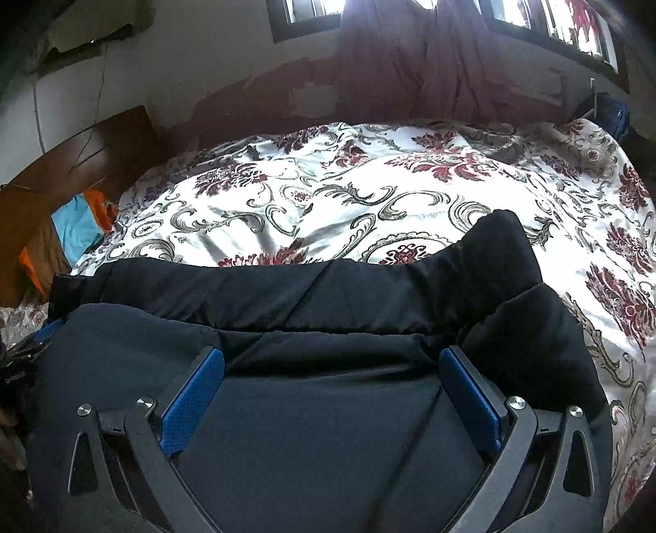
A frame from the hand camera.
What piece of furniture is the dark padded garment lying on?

Bed

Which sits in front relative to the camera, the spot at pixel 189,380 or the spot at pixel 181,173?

spot at pixel 189,380

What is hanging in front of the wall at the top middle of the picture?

It is a reddish-pink curtain.

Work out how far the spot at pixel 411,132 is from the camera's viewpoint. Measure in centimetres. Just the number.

61.9

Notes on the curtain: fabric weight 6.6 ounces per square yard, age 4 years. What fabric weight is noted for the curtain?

6.6 ounces per square yard

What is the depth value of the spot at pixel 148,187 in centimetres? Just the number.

88.6

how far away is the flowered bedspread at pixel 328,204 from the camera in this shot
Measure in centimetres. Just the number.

31.4

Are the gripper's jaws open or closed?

They are open.

